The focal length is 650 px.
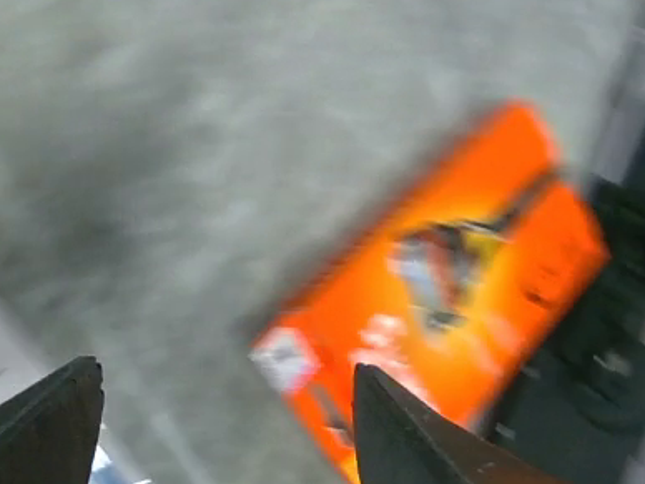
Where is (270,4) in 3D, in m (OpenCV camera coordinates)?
(-0.024, -0.104, 0.295)

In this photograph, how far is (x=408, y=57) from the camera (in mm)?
341

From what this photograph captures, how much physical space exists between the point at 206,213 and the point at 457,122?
0.157 meters

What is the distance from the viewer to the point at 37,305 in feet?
0.738

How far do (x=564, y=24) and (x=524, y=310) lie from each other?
187mm

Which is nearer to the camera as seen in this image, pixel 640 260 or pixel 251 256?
pixel 251 256

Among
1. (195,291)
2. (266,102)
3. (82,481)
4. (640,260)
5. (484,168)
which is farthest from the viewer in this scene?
(640,260)

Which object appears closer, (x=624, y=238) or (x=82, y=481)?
(x=82, y=481)

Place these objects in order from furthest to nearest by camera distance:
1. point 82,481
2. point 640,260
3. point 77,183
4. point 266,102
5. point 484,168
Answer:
point 640,260
point 484,168
point 266,102
point 77,183
point 82,481

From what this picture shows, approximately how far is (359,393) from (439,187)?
0.189m

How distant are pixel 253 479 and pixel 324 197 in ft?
0.426

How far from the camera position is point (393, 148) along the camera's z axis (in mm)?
330

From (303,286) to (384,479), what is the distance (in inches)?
7.02

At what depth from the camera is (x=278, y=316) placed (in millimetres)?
282

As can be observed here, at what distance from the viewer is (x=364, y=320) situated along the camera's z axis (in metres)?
0.282

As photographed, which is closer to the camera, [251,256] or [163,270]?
[163,270]

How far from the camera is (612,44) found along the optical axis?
0.446 meters

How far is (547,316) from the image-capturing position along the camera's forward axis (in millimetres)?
350

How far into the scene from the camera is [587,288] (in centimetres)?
39.8

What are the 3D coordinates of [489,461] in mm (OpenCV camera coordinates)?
(23, 30, 90)

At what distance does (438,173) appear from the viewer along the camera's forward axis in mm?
322

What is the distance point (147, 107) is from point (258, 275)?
83 mm

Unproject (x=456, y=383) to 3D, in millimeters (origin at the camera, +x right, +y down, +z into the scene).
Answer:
(62, 67, 309)
